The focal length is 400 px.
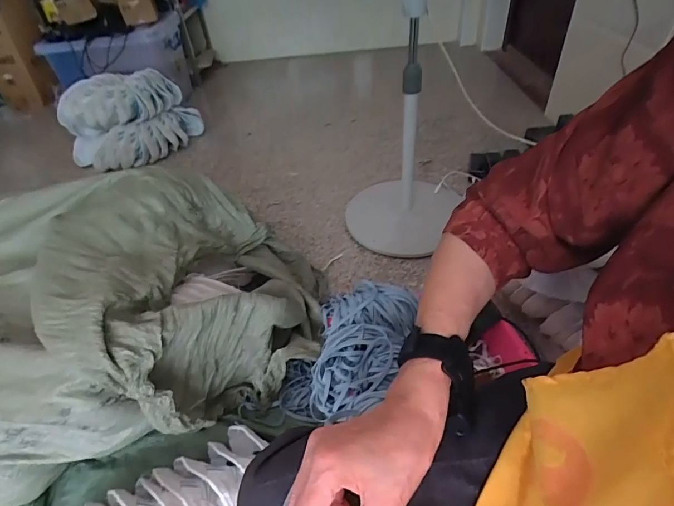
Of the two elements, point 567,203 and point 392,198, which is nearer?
point 567,203

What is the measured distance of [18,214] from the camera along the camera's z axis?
929 millimetres

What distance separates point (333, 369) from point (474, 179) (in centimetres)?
114.4

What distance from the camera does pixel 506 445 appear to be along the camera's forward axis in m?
0.34

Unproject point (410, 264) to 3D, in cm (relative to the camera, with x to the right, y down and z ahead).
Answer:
(22.3, 3.6, 122.3)

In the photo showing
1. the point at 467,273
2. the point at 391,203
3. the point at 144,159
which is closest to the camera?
the point at 467,273

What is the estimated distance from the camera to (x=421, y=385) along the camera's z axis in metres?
0.32

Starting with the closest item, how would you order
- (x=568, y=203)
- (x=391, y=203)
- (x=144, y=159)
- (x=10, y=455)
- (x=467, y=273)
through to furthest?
(x=568, y=203)
(x=467, y=273)
(x=10, y=455)
(x=391, y=203)
(x=144, y=159)

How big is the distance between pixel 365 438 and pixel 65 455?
25.46 inches

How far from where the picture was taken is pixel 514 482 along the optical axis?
331 millimetres

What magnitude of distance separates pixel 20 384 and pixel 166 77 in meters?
1.39

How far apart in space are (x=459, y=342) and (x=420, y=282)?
0.83 metres

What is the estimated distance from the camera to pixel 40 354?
0.62 metres

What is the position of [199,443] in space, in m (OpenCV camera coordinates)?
(-0.268, 0.373, 0.787)

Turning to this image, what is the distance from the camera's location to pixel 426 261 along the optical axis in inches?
48.74

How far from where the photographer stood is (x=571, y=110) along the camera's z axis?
76.62 inches

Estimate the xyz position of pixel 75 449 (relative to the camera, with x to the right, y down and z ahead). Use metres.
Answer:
(-0.440, 0.331, 0.677)

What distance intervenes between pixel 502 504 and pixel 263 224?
0.85 meters

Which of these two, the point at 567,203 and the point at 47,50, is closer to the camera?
the point at 567,203

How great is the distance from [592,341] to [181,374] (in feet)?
2.13

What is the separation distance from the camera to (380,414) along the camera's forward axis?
0.31 m

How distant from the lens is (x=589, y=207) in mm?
289
